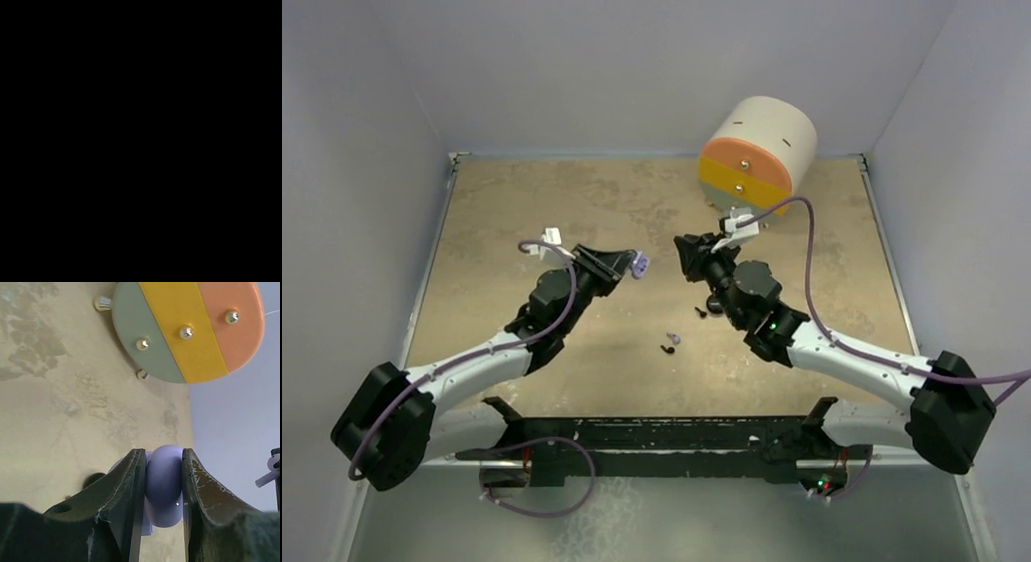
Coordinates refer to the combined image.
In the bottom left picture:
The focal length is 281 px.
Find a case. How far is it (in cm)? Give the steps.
Pixel: (163, 488)
Endpoints: (163, 445), (163, 527)
Size in the image = 527 - 445 = 82 px
Actual size ≈ 4.1 cm
Depth = focal length × actual size / size in the image = 281 × 4.1 / 82 = 14.0 cm
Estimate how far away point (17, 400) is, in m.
0.30
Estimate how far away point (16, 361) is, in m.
0.30
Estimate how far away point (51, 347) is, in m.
0.35
